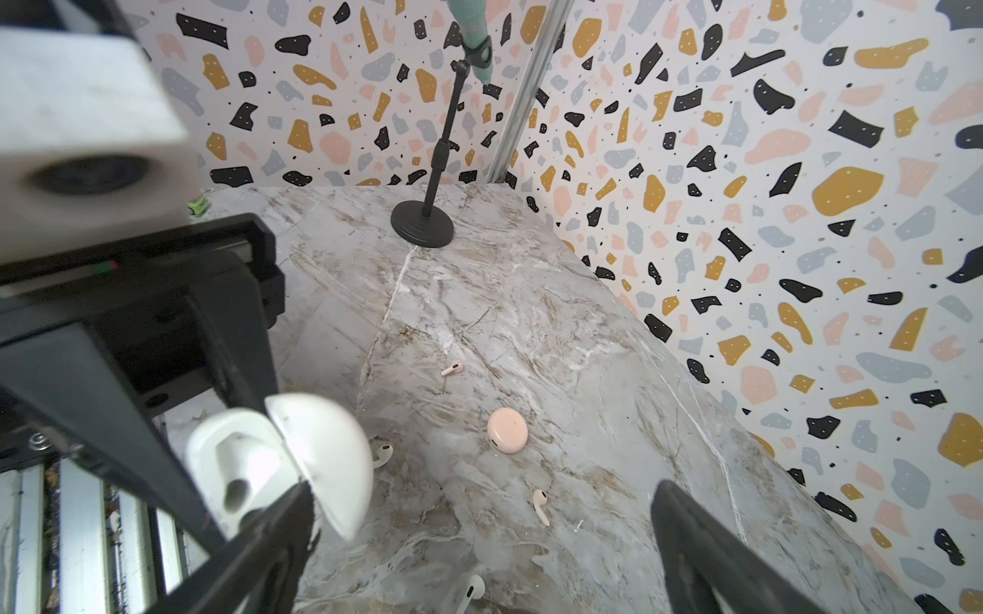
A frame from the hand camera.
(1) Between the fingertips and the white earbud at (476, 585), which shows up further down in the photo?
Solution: the white earbud at (476, 585)
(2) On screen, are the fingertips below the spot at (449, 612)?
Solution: no
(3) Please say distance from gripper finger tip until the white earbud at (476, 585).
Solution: 27.1 centimetres
